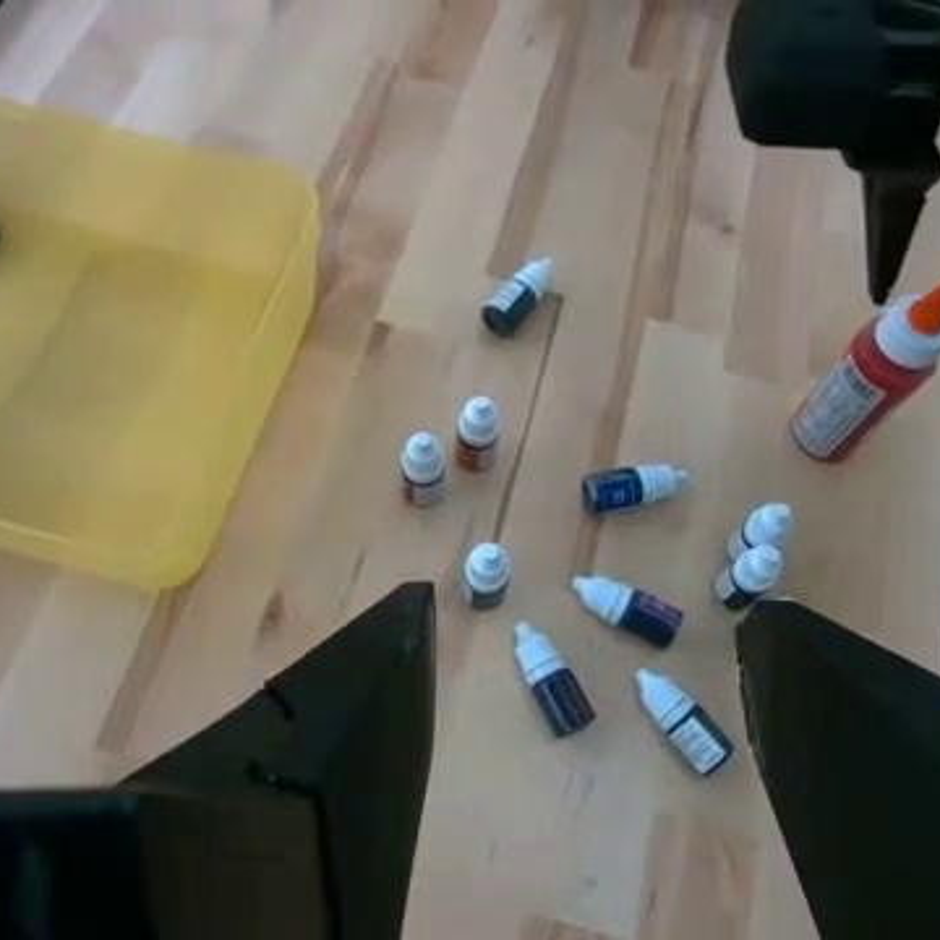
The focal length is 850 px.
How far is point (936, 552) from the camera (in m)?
0.401
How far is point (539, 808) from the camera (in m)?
0.335
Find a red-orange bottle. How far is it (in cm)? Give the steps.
Position in the image: (889, 364)
Edges: (856, 337), (912, 392)
Span in the image = √((912 − 856)² + (392 − 337)²) = 78 px
Actual span ≈ 3.3 cm
Depth = focal length × actual span ÷ span in the image = 850 × 3.3 ÷ 78 = 36.0 cm
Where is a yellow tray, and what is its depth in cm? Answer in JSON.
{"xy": [63, 366], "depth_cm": 39.2}
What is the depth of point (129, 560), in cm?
32.2
